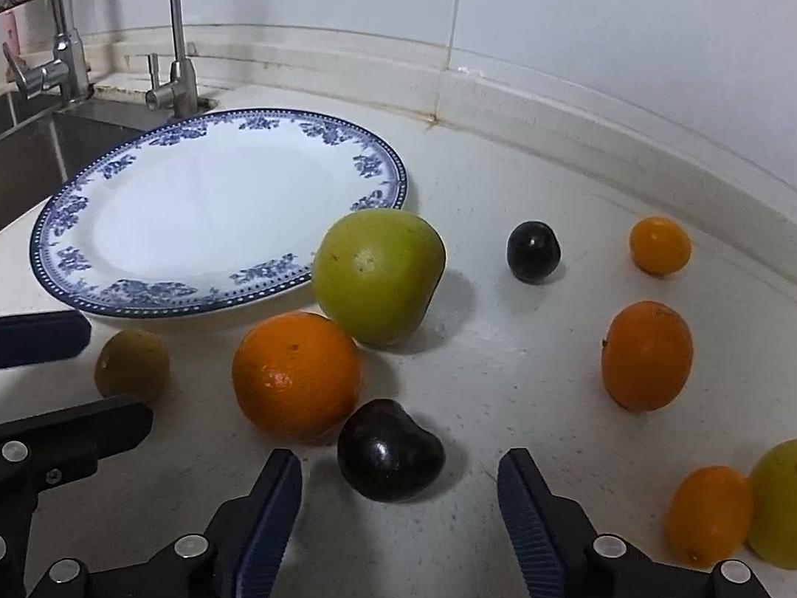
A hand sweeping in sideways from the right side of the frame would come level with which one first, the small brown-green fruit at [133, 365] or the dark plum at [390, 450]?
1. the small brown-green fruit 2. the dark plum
2
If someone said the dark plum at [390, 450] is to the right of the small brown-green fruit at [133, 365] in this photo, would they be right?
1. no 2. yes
2
